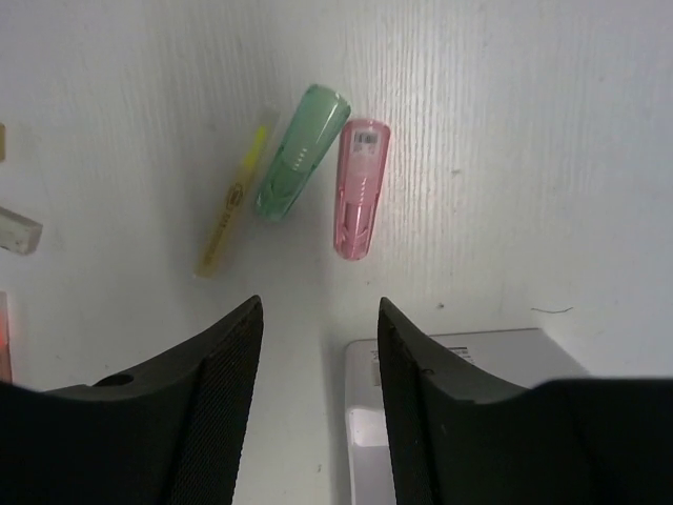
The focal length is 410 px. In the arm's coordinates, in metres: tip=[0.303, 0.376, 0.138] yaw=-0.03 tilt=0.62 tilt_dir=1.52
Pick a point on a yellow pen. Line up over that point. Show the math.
Yellow pen: at (239, 189)
Spot straight below the gripper: (324, 234)
Gap right in the image ≈ -0.051 m
Gap up in the image ≈ 0.029 m
Image right, in the arm's axes = (cos(yaw), sin(yaw)) = (cos(-0.03), sin(-0.03)) = (1.000, -0.030)
Image up, in the arm's axes = (-sin(yaw), cos(yaw)) = (0.030, 1.000)
Move = gap right × image right + gap up × image up = -0.051 × (1.000, -0.030) + 0.029 × (0.030, 1.000) = (-0.050, 0.031) m
New position = tip + move = (0.303, 0.376) + (-0.050, 0.031) = (0.253, 0.407) m
Distance to move = √((-0.050)² + 0.031²) = 0.059 m
Lined up to begin with (within 0.02 m)? 0.059 ≥ 0.02, so no
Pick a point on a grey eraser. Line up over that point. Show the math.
Grey eraser: at (19, 231)
Spot straight below the gripper: (324, 234)
Gap right in the image ≈ -0.191 m
Gap up in the image ≈ 0.002 m
Image right, in the arm's axes = (cos(yaw), sin(yaw)) = (cos(-0.03), sin(-0.03)) = (1.000, -0.030)
Image up, in the arm's axes = (-sin(yaw), cos(yaw)) = (0.030, 1.000)
Move = gap right × image right + gap up × image up = -0.191 × (1.000, -0.030) + 0.002 × (0.030, 1.000) = (-0.191, 0.008) m
New position = tip + move = (0.303, 0.376) + (-0.191, 0.008) = (0.112, 0.384) m
Distance to move = √((-0.191)² + 0.008²) = 0.191 m
Lined up to begin with (within 0.02 m)? 0.191 ≥ 0.02, so no
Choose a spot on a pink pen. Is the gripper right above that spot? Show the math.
Pink pen: at (365, 137)
Spot straight below the gripper: (324, 234)
Gap right in the image ≈ 0.024 m
Gap up in the image ≈ 0.060 m
Image right, in the arm's axes = (cos(yaw), sin(yaw)) = (cos(-0.03), sin(-0.03)) = (1.000, -0.030)
Image up, in the arm's axes = (-sin(yaw), cos(yaw)) = (0.030, 1.000)
Move = gap right × image right + gap up × image up = 0.024 × (1.000, -0.030) + 0.060 × (0.030, 1.000) = (0.026, 0.059) m
New position = tip + move = (0.303, 0.376) + (0.026, 0.059) = (0.329, 0.435) m
Distance to move = √(0.026² + 0.059²) = 0.064 m
Lined up (within 0.02 m)? 0.064 ≥ 0.02, so no
